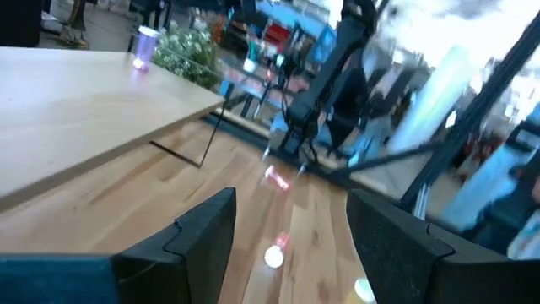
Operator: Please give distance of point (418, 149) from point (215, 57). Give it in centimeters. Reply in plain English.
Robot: Around 55.4 centimetres.
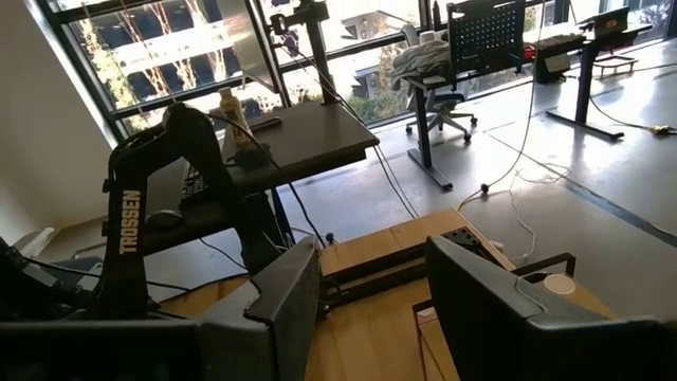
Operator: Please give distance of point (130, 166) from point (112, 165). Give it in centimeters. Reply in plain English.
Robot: Around 2.1 centimetres.
